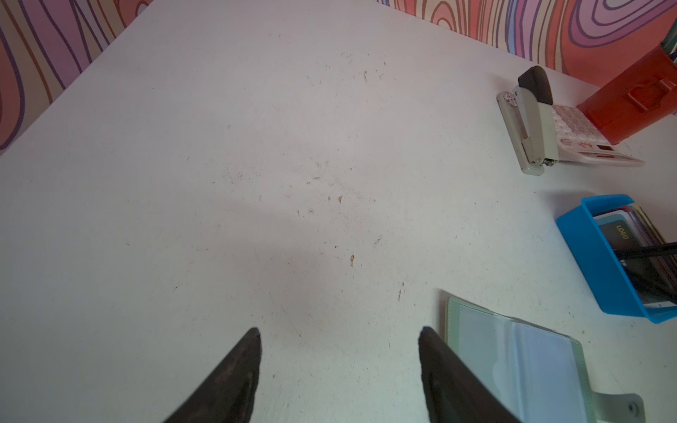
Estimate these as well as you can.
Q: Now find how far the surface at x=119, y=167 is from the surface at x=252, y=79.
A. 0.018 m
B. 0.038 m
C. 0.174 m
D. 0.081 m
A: C
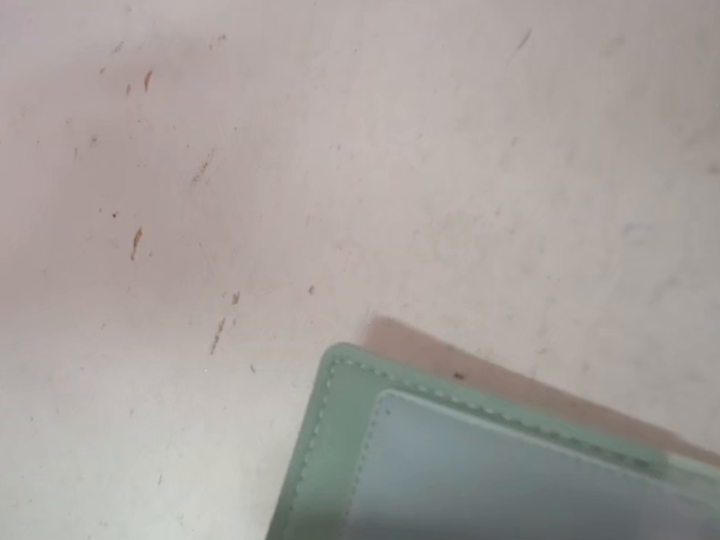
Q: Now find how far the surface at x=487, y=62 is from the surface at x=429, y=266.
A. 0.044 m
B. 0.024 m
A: A
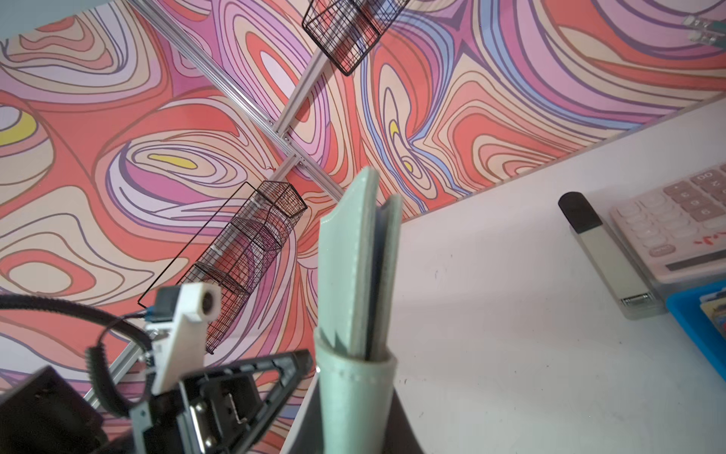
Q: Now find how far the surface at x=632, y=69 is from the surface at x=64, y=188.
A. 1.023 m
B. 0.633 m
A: A
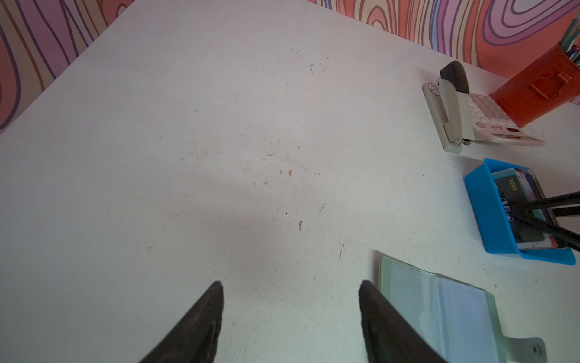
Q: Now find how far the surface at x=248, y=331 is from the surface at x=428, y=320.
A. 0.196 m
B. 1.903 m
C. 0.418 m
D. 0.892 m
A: A
